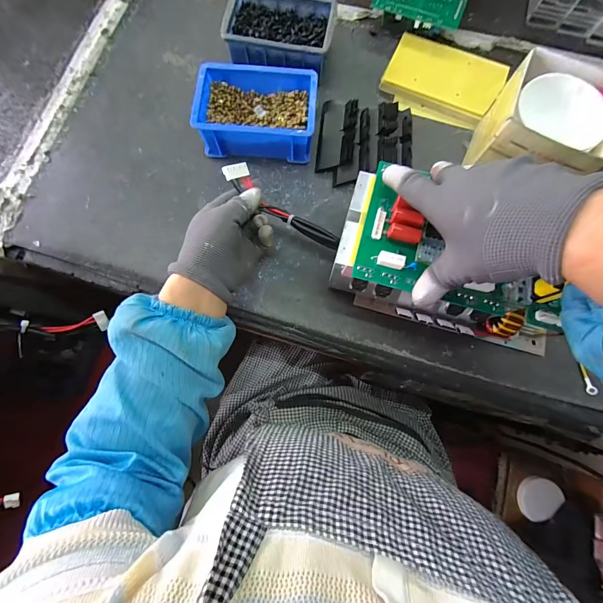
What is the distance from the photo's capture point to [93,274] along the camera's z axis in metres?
0.38

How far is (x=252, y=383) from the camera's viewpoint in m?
0.48

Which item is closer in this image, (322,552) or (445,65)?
(322,552)

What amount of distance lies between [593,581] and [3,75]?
1.38 metres

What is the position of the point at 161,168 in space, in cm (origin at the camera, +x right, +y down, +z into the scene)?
(-19.2, -18.2, 40.9)

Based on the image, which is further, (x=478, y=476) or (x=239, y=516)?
(x=478, y=476)

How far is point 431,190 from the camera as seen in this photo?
0.23 meters

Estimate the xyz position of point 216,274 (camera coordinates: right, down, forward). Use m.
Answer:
(-0.080, -0.025, 0.281)

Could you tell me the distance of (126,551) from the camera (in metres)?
0.18

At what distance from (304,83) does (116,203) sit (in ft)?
0.96

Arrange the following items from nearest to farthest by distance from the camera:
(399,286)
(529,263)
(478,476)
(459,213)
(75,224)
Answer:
(529,263) < (459,213) < (399,286) < (75,224) < (478,476)

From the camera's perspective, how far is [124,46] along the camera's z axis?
1.523ft

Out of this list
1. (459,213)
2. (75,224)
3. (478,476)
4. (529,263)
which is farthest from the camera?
(478,476)

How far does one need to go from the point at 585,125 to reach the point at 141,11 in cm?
65.3

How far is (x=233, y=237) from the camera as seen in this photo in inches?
11.45

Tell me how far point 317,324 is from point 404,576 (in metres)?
0.23

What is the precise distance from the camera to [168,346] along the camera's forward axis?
25.5 centimetres

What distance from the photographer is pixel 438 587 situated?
0.588 ft

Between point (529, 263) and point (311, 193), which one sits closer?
point (529, 263)

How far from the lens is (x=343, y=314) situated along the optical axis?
36.1 centimetres

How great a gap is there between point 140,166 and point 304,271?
0.884 ft

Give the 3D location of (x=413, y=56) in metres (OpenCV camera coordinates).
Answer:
(0.170, -0.370, 0.452)

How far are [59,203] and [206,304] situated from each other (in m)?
0.28
